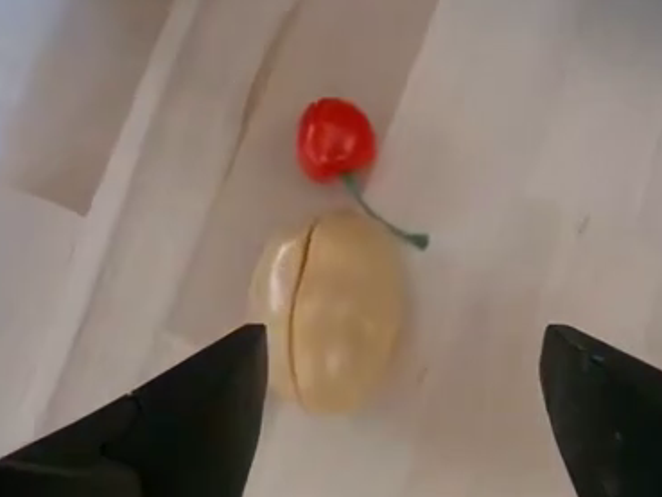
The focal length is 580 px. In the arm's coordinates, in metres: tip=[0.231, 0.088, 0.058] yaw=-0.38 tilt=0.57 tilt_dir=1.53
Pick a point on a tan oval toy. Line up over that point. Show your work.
Tan oval toy: at (327, 291)
Spot straight below the gripper: (437, 358)
Error right in the picture ~ -0.024 m
Error up in the picture ~ 0.016 m
Picture right, in the arm's axes = (cos(yaw), sin(yaw)) = (cos(-0.38), sin(-0.38)) = (0.929, -0.371)
Picture up, in the arm's axes = (-sin(yaw), cos(yaw)) = (0.371, 0.929)
Move = error right * picture right + error up * picture up = -0.024 * (0.929, -0.371) + 0.016 * (0.371, 0.929) = (-0.016, 0.024) m
Target = tip + move = (0.231, 0.088) + (-0.016, 0.024) = (0.215, 0.112) m
Distance to move = sqrt((-0.016)**2 + 0.024**2) = 0.029 m
Lined up already (within 0.02 m)? 0.029 >= 0.02, so no
